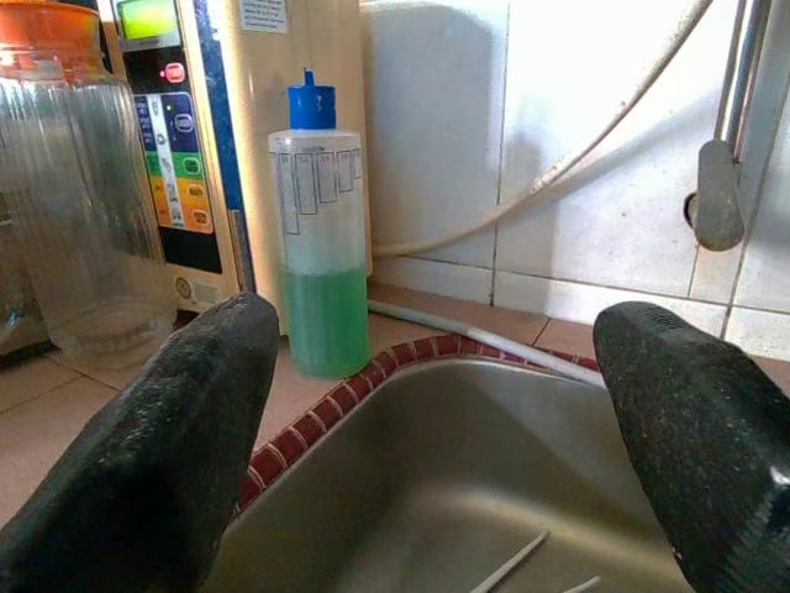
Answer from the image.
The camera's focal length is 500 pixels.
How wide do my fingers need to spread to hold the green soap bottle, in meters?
Approx. 0.058 m.

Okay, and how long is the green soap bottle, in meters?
Approx. 0.210 m.

